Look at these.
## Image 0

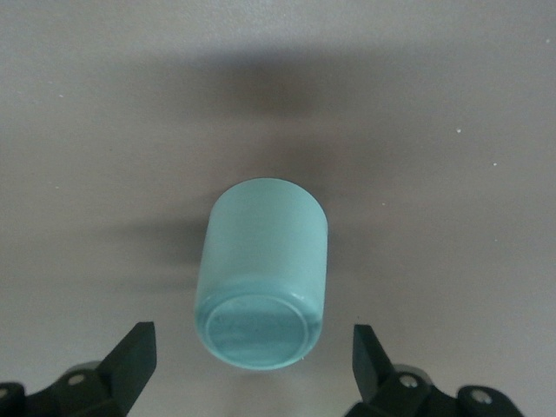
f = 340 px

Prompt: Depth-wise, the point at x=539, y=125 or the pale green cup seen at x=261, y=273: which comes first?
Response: the pale green cup seen at x=261, y=273

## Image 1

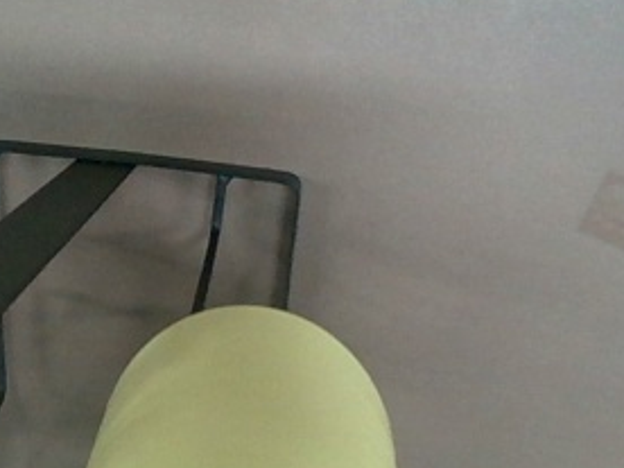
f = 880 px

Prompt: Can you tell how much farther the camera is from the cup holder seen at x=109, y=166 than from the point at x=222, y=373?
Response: ~13.7 centimeters

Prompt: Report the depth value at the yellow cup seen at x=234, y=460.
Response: ~13.4 centimeters

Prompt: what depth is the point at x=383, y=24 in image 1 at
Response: ~28.7 centimeters

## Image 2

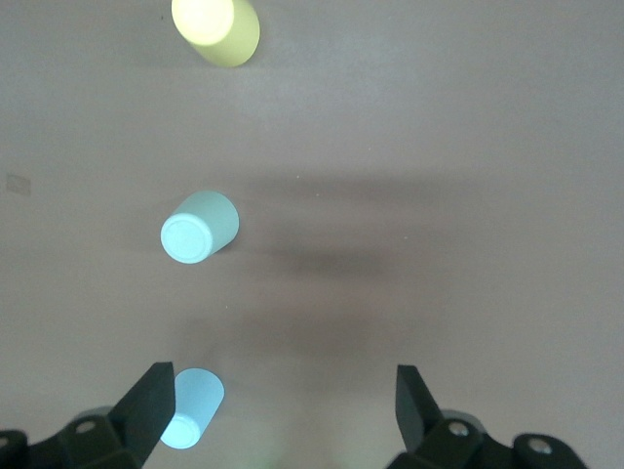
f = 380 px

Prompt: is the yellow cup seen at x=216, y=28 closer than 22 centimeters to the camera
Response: no

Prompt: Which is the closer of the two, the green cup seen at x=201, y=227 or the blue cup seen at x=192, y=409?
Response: the green cup

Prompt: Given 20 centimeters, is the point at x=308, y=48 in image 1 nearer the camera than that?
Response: no

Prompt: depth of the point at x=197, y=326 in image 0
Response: ~14.3 centimeters

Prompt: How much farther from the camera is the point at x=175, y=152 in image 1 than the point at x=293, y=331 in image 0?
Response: 16.0 centimeters

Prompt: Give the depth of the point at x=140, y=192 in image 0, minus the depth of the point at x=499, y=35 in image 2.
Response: -20.2 centimeters

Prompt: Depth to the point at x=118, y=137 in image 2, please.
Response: ~45.0 centimeters

